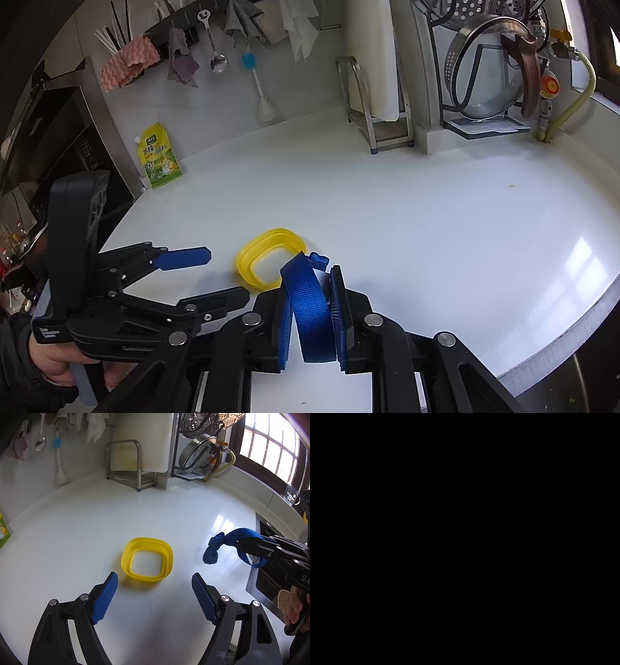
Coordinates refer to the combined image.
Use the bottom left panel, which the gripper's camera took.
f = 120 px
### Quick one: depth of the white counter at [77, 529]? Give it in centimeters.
Close to 22 centimeters.

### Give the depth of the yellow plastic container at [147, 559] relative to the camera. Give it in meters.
0.19 meters.

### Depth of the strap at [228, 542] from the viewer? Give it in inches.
About 5 inches from the camera.

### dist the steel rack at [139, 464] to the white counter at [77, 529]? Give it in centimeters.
Roughly 24 centimeters in a straight line.

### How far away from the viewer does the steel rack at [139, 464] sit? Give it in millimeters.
The steel rack at [139, 464] sits about 281 millimeters away.

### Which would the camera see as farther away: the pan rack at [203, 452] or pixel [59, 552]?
The pan rack at [203, 452], by depth.

